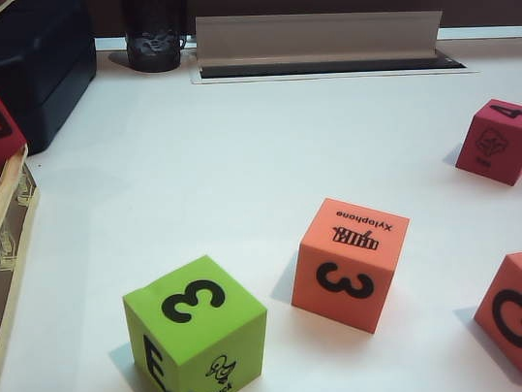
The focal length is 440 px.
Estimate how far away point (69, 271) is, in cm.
29.9
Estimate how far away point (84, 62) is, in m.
0.54
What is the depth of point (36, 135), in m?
0.41
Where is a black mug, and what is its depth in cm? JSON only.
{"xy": [152, 21], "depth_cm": 58.1}
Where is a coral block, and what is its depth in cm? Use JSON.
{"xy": [351, 245], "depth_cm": 24.2}
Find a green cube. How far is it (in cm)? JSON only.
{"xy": [196, 324], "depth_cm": 19.8}
